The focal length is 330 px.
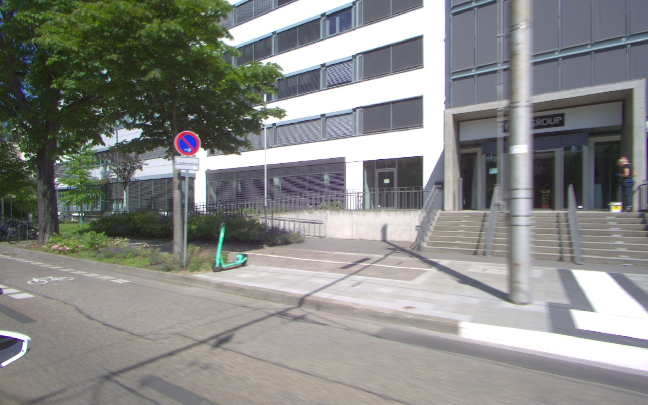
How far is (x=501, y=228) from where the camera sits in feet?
35.4

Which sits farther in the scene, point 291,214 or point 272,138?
point 272,138

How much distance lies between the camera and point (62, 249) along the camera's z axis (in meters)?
11.8

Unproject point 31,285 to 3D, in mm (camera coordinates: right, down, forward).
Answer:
(-5970, 1510, 6755)

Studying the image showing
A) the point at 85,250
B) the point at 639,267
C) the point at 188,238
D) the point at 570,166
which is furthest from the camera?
the point at 188,238

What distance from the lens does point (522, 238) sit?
10.2 m

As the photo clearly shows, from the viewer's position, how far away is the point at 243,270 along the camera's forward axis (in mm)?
8204

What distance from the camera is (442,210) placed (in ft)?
48.4

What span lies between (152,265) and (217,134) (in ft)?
13.2

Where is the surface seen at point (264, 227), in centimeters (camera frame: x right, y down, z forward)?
(-266, 82, 1461)

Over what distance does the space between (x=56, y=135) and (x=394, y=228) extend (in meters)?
13.6

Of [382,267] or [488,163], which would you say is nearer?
[488,163]

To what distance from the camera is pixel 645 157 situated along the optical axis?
16.7 m

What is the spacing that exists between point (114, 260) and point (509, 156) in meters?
16.3

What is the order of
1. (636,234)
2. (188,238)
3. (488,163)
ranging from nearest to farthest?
(488,163)
(636,234)
(188,238)

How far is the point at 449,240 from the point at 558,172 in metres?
6.06

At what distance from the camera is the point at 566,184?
12937 mm

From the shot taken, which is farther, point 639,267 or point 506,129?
point 506,129

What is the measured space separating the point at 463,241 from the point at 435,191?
417 centimetres

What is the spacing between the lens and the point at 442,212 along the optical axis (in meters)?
12.7

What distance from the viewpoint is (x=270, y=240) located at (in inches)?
527

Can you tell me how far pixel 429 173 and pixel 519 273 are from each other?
10532 millimetres

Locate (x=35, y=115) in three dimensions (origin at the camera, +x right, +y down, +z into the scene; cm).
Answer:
(-1156, -356, 1324)
